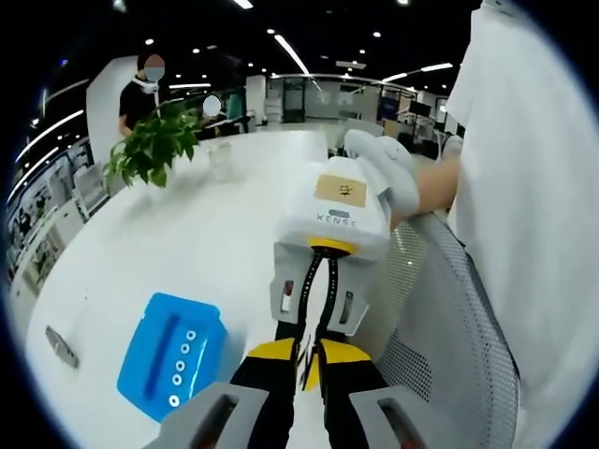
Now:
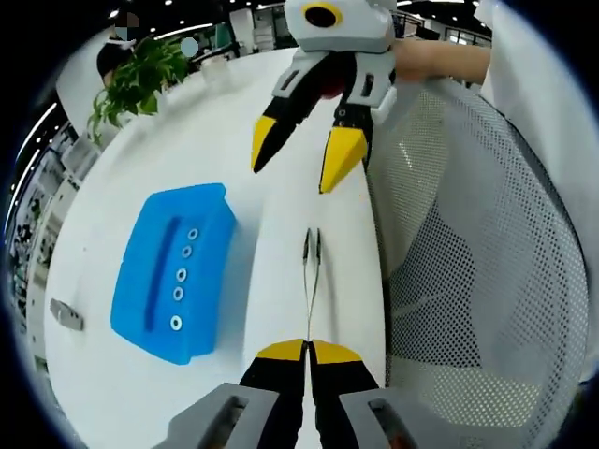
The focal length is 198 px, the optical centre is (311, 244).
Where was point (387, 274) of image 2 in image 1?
hidden
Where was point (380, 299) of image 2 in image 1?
hidden
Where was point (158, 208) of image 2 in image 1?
[161, 306]
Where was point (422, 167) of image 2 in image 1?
[390, 293]
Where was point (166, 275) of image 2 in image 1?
[166, 361]
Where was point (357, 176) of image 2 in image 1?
hidden
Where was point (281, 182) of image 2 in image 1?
[266, 303]
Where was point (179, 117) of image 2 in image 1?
[184, 196]
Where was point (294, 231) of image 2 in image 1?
hidden
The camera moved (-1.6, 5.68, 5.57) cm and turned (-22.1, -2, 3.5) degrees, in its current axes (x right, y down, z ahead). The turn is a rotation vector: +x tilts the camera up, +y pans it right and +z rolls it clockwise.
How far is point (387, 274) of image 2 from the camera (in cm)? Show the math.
Same point in image 1: hidden, so can't triangulate
Depth ~ 21.4 cm
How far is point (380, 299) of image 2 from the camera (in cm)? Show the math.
Same point in image 1: hidden, so can't triangulate
Depth ~ 17.1 cm
